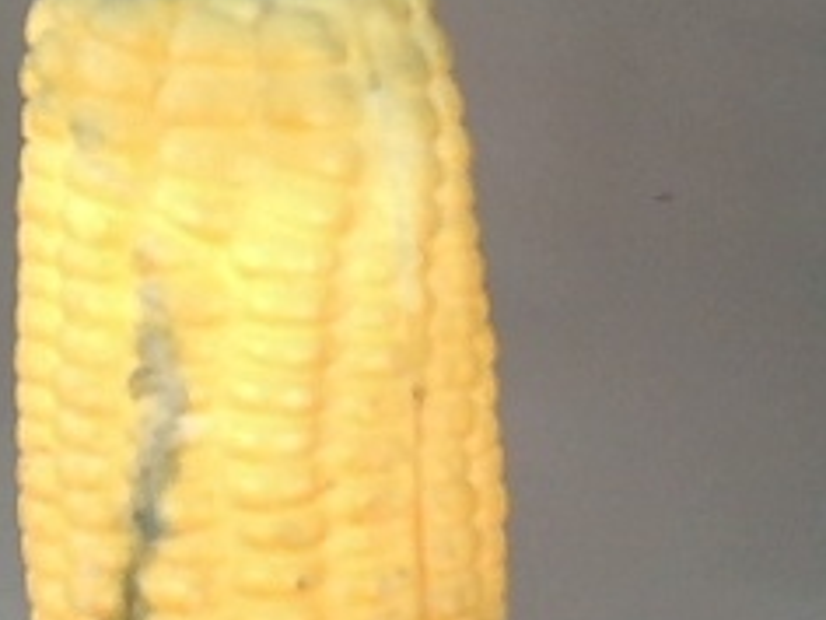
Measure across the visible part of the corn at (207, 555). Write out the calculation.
True size ≈ 4.4 cm
Edges: (26, 555), (502, 555)
Size in pixels = 502 - 26 = 476 px
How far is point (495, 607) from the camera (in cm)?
13.0
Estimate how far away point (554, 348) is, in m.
0.382
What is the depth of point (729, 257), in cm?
36.5
